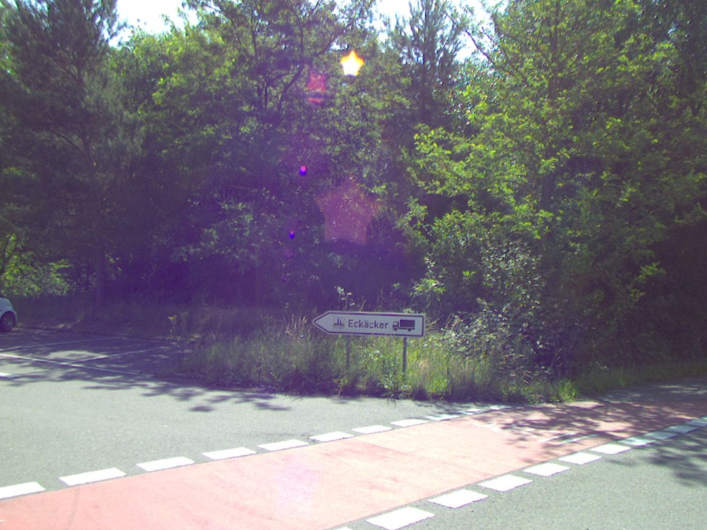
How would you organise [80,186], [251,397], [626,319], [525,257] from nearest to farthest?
[251,397]
[525,257]
[626,319]
[80,186]

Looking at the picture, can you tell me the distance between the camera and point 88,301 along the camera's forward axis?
2199cm

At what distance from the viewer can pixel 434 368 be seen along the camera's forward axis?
10.5 metres

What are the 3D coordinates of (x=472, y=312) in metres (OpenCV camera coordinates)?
(3.07, 1.20, 17.21)

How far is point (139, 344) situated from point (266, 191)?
8049 mm

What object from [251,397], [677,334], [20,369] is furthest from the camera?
[677,334]

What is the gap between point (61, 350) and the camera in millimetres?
13227

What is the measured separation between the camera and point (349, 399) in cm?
947

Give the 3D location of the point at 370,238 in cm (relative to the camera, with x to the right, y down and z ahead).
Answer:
(50, -78, 2012)

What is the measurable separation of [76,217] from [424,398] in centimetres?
1631

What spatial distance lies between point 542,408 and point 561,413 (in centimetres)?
39

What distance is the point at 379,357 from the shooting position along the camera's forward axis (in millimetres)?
10917

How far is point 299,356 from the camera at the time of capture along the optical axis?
1065cm

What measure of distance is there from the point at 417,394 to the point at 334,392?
1296mm

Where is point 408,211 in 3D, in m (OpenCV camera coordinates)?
(1.49, -1.41, 18.14)

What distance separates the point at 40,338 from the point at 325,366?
871 cm

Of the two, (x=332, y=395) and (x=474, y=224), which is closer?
(x=332, y=395)

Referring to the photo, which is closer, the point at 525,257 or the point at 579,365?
the point at 579,365

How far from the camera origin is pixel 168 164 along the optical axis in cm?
2175

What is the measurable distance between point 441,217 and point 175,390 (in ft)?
39.2

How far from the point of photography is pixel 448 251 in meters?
17.6

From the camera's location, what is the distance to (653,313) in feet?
63.0
